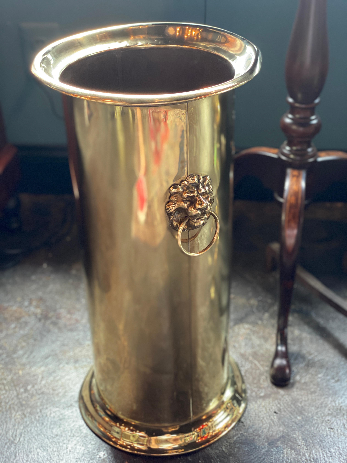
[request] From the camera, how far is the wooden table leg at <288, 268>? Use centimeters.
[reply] 116.9 centimeters
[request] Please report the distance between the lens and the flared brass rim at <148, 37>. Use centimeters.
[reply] 99.2 centimeters
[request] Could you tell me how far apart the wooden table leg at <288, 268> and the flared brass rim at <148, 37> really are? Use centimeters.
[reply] 41.0 centimeters
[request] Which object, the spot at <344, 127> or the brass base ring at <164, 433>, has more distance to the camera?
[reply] the spot at <344, 127>
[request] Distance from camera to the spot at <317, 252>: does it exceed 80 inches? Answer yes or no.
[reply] no
